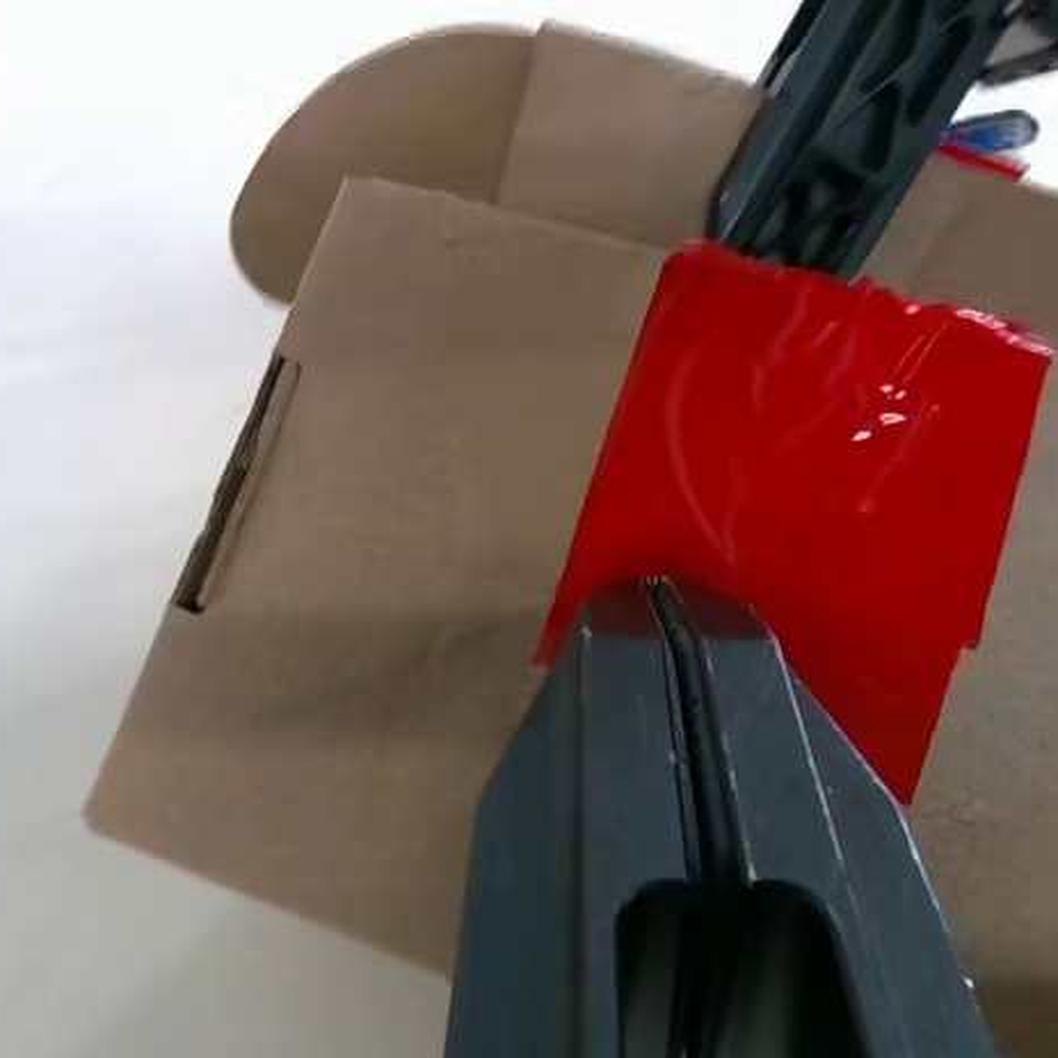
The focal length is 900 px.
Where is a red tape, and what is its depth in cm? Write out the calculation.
Position in the image: (816, 439)
Endpoints: (603, 445), (993, 575)
Span in pixels = sqrt((993 - 603)^2 + (575 - 445)^2) = 411 px
Physical span: about 4.6 cm
Distance from the camera = focal length * physical span / span in pixels = 900 * 4.6 / 411 = 10.1 cm
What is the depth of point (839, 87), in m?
0.14
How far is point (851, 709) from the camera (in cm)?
9.5
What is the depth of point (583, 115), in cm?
16.1
